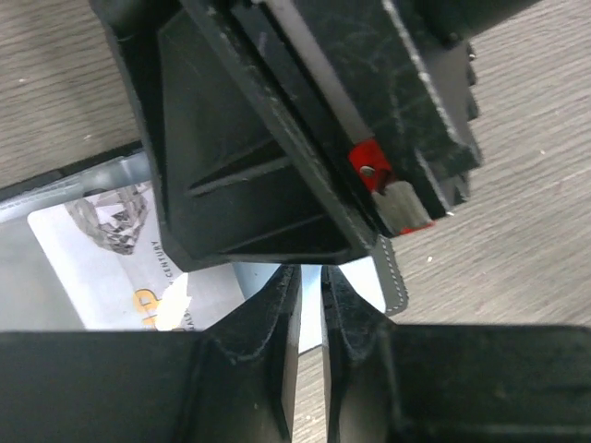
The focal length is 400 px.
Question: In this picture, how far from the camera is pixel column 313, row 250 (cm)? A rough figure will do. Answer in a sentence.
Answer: In this image, the depth of pixel column 313, row 250 is roughly 9 cm.

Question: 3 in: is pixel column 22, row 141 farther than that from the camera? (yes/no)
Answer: Yes

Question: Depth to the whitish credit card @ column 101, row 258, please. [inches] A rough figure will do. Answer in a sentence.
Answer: Seen from the camera, the whitish credit card @ column 101, row 258 lies at a depth of 5 in.

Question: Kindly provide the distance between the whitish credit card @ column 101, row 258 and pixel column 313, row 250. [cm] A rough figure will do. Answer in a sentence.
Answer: The segment joining the whitish credit card @ column 101, row 258 and pixel column 313, row 250 has a length of 8 cm.

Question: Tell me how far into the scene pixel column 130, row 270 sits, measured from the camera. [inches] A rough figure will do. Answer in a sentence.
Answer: The distance from the camera to pixel column 130, row 270 is 5 in.

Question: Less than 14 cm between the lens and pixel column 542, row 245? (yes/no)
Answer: No

